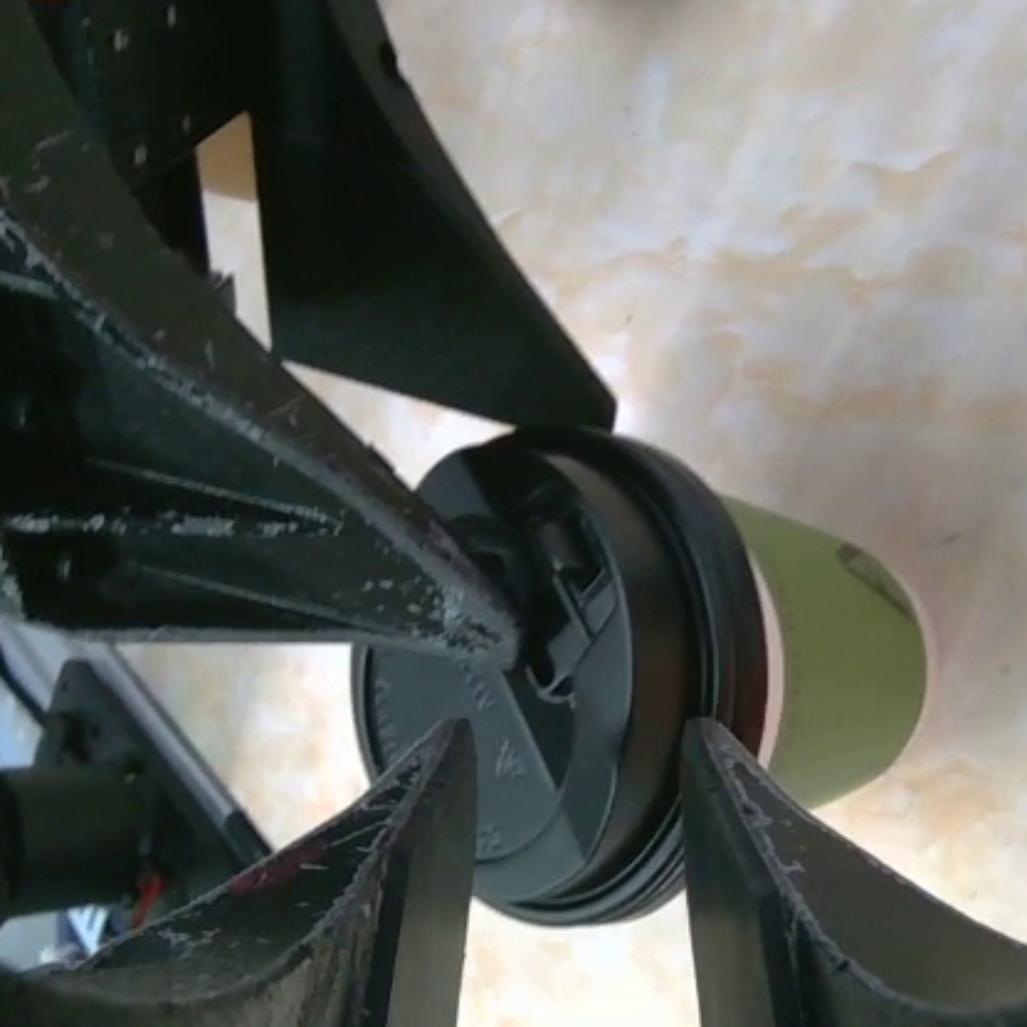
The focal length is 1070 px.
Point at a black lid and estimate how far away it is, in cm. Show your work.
Location: (588, 522)
Endpoints: (479, 897), (650, 450)
Apparent span = √((650 - 479)² + (897 - 450)²) = 479 px
True span ≈ 8.2 cm
Depth = focal length · true span / apparent span = 1070 · 8.2 / 479 = 18.3 cm
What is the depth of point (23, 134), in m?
0.122
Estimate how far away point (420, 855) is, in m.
0.100
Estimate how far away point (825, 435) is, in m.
0.279
